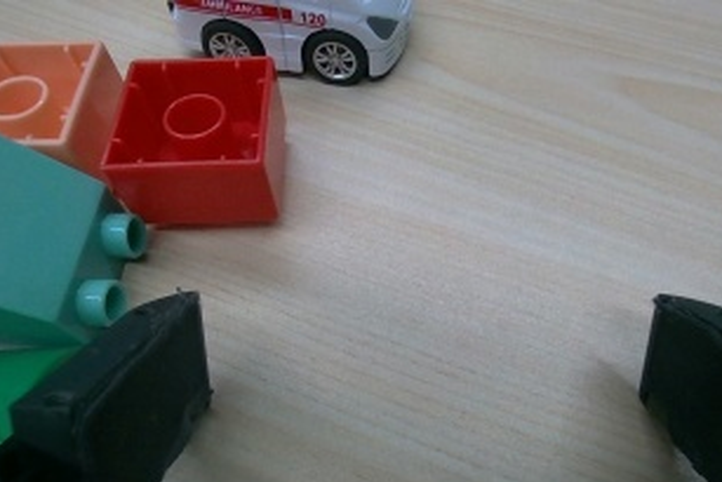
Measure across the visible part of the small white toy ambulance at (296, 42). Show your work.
Real size: about 6.0 cm
Edge pixels: (186, 42), (405, 42)
Size in pixels = 405 - 186 = 219 px
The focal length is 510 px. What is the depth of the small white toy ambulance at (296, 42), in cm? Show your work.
Distance from the camera = focal length * real size / size in pixels = 510 * 6.0 / 219 = 14.0 cm
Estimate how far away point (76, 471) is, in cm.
5.5
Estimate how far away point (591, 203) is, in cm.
12.2
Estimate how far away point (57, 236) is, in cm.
9.6
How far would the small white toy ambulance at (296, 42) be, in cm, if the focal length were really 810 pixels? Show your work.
Distance from the camera = focal length * real size / size in pixels = 810 * 6.0 / 219 = 22.2 cm
